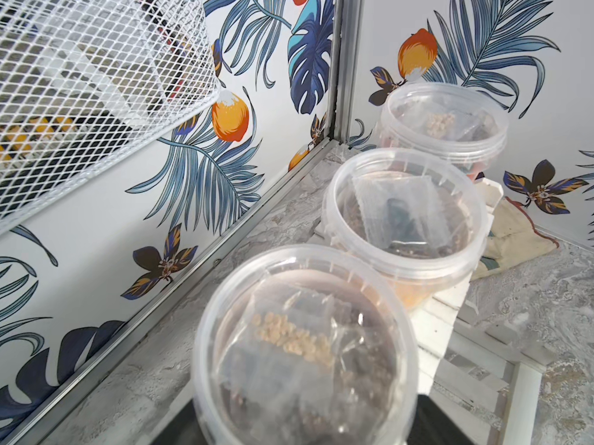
<question>Give the along-axis distance from the fingertip plane to the wallpaper at (x=1, y=326).
[A] 38.1 cm [B] 19.0 cm</question>
<answer>B</answer>
<question>hmm, the wallpaper at (x=1, y=326)... left of my hand or right?
[A] left [B] right</question>
<answer>A</answer>
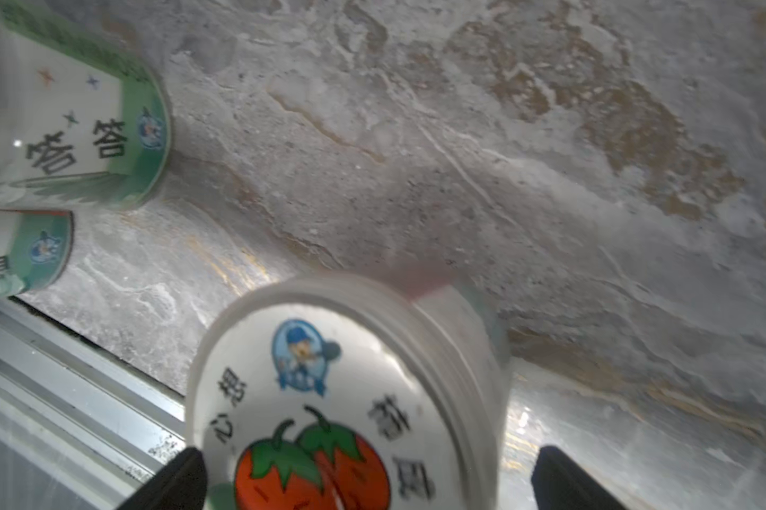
<question>Give the along-axis distance from the fingertip plane to the green-lidded container at (x=27, y=113).
[A] 7.4 cm [B] 5.1 cm [C] 3.5 cm</question>
<answer>A</answer>
<question>hmm, the green-lidded container at (x=27, y=113)... left of my hand or right?
[A] right [B] left</question>
<answer>B</answer>
